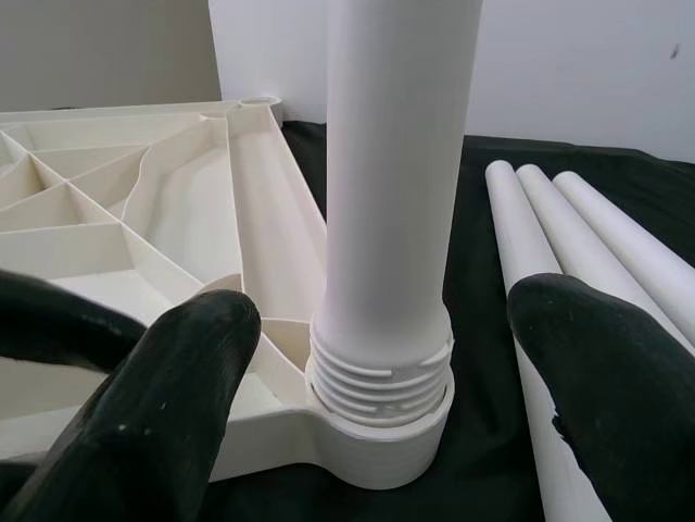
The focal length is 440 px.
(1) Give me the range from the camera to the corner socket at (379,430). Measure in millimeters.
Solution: 132 millimeters
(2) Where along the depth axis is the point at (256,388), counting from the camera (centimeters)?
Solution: 16.7 centimeters
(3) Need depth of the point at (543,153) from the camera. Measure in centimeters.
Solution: 44.7 centimeters
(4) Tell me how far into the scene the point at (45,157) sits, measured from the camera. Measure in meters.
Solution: 0.364 meters
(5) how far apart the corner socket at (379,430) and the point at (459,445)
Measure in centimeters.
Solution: 4.3 centimeters
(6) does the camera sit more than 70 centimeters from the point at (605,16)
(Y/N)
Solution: N
